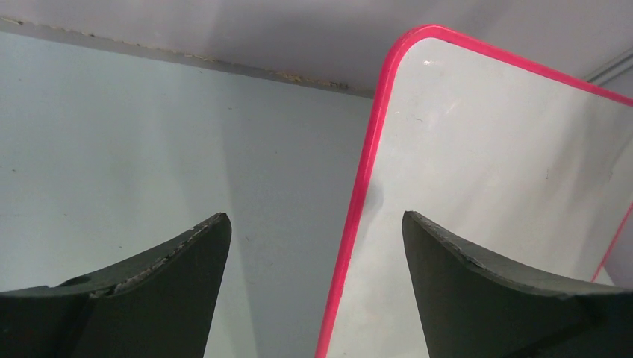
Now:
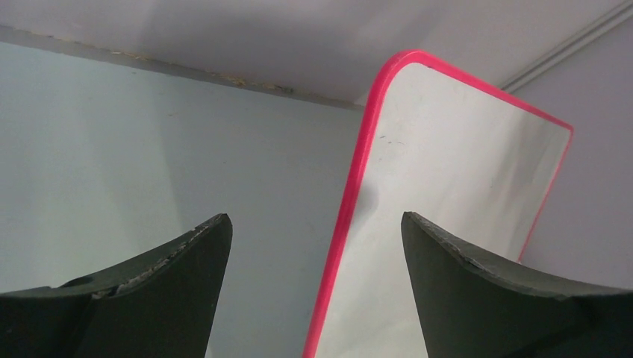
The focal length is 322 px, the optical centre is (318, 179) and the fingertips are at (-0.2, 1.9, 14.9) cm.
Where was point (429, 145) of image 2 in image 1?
[454, 127]
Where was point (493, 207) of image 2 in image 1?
[552, 201]
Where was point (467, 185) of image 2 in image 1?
[509, 175]
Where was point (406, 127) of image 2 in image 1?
[424, 106]
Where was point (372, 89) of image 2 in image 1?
[382, 67]
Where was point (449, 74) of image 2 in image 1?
[476, 49]
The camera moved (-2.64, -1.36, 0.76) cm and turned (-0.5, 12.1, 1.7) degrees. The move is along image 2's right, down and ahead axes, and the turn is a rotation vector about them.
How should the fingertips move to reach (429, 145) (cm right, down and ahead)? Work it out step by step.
Same point in image 1: (454, 127)
Lens distortion: small
Corrected for the turn = (454, 127) rotated by (0.5, -12.1, -1.7) degrees = (378, 125)
Parallax in x = 378 - 429 = -51 px
Pixels from centre = 378 - 318 = 60 px
Depth = (focal length * move right - pixels from centre * move ahead) / parallax = (322 * (-2.64) - 60 * 0.76) / (-51) = (-850.08 - 45.6) / (-51) = -895.68 / (-51) = 17.6 cm
Right of the camera = (x - centre x) * depth / focal length = (429 - 318) * 17.6 / 322 = 6.1 cm
Down from the camera = (y - centre y) * depth / focal length = (145 - 179) * 17.6 / 322 = -1.9 cm
From the fingertips = (right, down, depth) - fingertips = (6.1, -1.9, 17.6) - (-0.2, 1.9, 14.9) = (6.3, -3.8, 2.7) cm
Between the fingers? no
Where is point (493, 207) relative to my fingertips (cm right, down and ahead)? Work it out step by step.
Same point in image 1: (552, 201)
Lens distortion: small
Corrected for the turn = (552, 201) rotated by (0.5, -12.1, -1.7) degrees = (461, 191)
Parallax in x = 461 - 493 = -32 px
Pixels from centre = 461 - 318 = 143 px
Depth = (focal length * move right - pixels from centre * move ahead) / parallax = (322 * (-2.64) - 143 * 0.76) / (-32) = (-850.08 - 108.68) / (-32) = -958.76 / (-32) = 30.0 cm
Right of the camera = (x - centre x) * depth / focal length = (493 - 318) * 30.0 / 322 = 16.3 cm
Down from the camera = (y - centre y) * depth / focal length = (207 - 179) * 30.0 / 322 = 2.6 cm
From the fingertips = (right, down, depth) - fingertips = (16.3, 2.6, 30.0) - (-0.2, 1.9, 14.9) = (16.5, 0.7, 15.1) cm
Between the fingers? no
